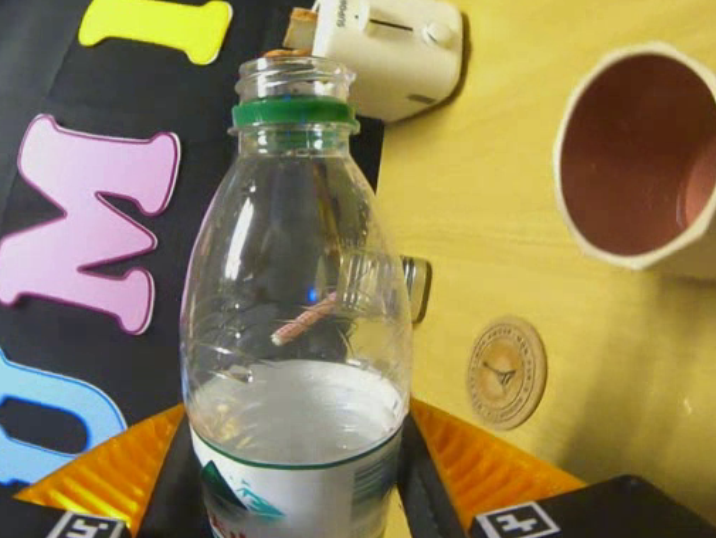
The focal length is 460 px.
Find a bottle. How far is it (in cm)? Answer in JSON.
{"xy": [294, 324], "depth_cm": 10.0}
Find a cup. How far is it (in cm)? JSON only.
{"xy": [684, 175], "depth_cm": 15.7}
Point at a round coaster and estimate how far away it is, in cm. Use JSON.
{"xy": [508, 364], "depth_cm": 29.0}
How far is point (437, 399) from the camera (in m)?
0.38
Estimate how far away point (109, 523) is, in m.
0.07
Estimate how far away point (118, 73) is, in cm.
75.8
